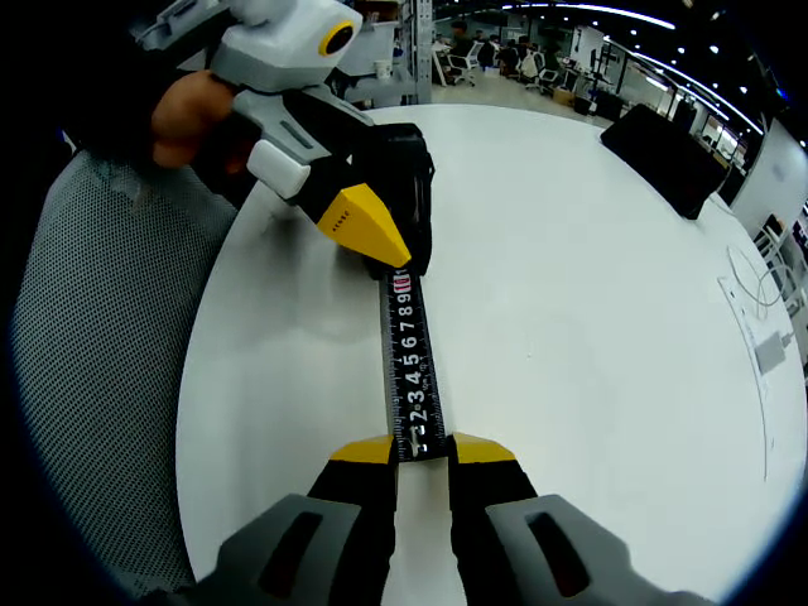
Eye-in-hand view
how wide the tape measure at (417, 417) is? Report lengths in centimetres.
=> 2.3 centimetres
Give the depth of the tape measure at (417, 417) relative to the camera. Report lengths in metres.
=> 0.117 metres
